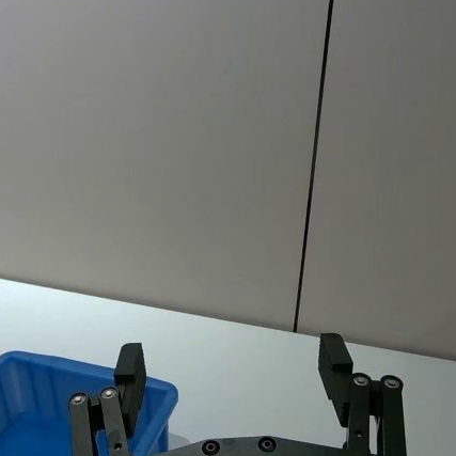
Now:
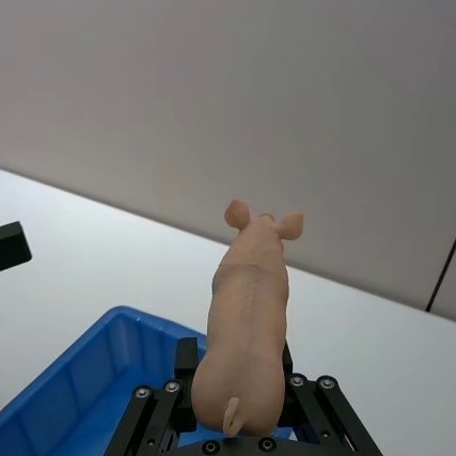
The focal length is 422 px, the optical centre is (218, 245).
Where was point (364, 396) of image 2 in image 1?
[239, 404]
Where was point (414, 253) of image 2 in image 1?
[272, 283]
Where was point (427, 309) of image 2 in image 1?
[294, 330]
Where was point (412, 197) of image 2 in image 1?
[260, 236]
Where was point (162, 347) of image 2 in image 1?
[52, 382]
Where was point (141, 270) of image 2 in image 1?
[36, 331]
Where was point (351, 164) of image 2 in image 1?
[210, 216]
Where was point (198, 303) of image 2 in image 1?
[91, 351]
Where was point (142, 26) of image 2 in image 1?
[25, 119]
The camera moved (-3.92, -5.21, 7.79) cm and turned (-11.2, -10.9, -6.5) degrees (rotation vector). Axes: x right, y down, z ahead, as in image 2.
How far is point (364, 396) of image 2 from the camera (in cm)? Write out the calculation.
Match in image 1: (239, 404)
Lens distortion: small
Without the rotation = (239, 404) rotated by (11.2, 10.9, 6.5) degrees = (305, 324)
Parallax in y = 324 - 396 = -72 px
Pixels from centre = 324 - 245 = 79 px
Depth = (focal length * move down - pixels from centre * move ahead) / parallax = (422 * (-5.21) - 79 * 7.79) / (-72) = (-2198.62 - 615.41) / (-72) = -2814.03 / (-72) = 39.1 cm
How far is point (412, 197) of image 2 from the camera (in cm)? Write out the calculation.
Match in image 1: (260, 236)
Lens distortion: small
Without the rotation = (260, 236) rotated by (11.2, 10.9, 6.5) degrees = (351, 160)
Parallax in x = 351 - 412 = -61 px
Pixels from centre = 351 - 218 = 133 px
Depth = (focal length * move right - pixels from centre * move ahead) / parallax = (422 * (-3.92) - 133 * 7.79) / (-61) = (-1654.24 - 1036.07) / (-61) = -2690.31 / (-61) = 44.1 cm
